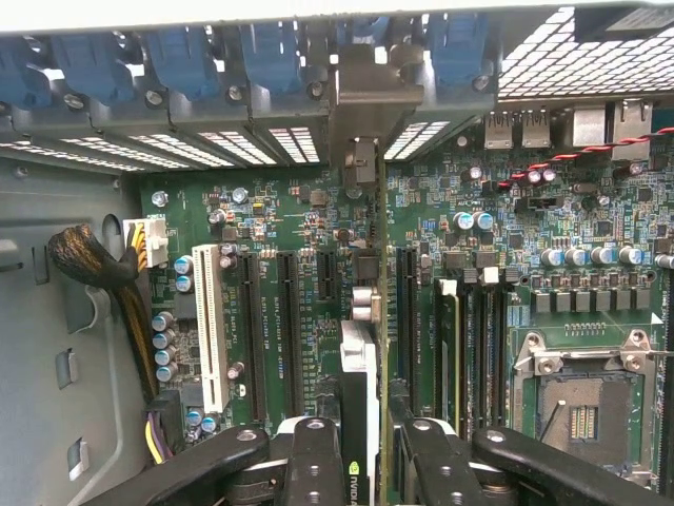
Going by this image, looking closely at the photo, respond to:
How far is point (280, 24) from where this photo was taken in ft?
0.28

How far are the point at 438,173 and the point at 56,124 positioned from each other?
0.537ft

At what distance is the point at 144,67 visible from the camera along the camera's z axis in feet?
0.33

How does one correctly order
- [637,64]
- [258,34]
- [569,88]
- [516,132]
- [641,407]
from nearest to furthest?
1. [258,34]
2. [637,64]
3. [569,88]
4. [516,132]
5. [641,407]

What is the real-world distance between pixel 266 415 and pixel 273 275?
78mm

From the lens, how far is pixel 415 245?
216 millimetres

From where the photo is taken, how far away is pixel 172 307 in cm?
22.0

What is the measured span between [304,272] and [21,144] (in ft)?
0.42

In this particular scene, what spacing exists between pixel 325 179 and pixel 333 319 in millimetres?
73

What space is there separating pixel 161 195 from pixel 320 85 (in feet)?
0.46

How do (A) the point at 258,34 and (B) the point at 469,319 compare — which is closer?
(A) the point at 258,34

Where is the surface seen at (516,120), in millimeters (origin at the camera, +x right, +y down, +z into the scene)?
(86, -66, 197)

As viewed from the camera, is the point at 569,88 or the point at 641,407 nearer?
the point at 569,88

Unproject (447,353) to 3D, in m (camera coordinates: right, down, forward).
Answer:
(0.055, 0.047, 0.204)

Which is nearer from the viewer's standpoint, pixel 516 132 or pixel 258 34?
pixel 258 34

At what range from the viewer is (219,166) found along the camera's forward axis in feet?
0.65

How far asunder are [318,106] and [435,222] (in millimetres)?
125

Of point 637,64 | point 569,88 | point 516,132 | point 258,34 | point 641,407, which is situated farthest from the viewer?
point 641,407

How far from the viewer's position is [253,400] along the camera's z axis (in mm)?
223

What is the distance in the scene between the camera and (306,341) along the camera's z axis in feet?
0.73

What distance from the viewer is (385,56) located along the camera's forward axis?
10.0 centimetres

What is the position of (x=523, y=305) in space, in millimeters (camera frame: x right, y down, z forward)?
(100, 25, 219)

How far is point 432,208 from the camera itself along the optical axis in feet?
0.70
